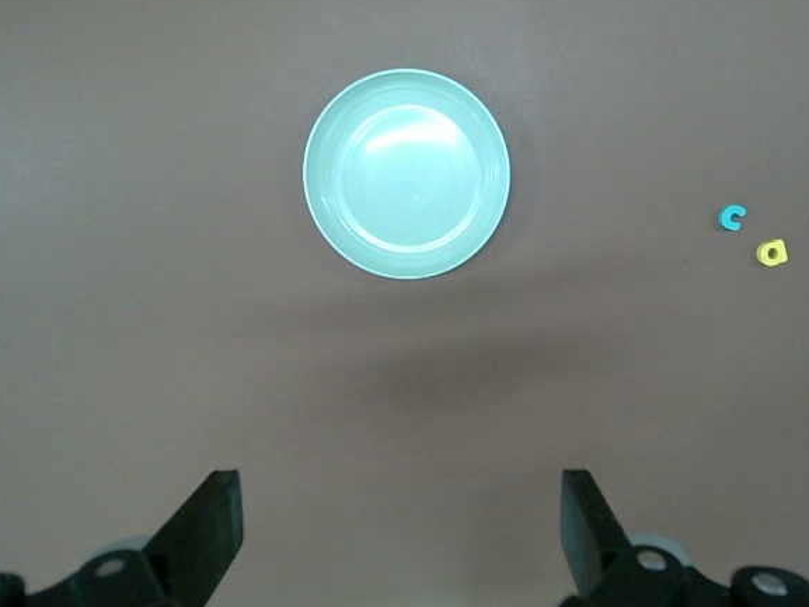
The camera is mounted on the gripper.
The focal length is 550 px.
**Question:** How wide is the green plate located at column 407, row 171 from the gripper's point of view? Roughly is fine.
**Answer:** 20 cm

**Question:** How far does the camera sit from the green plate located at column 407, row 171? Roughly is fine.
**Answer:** 53 cm

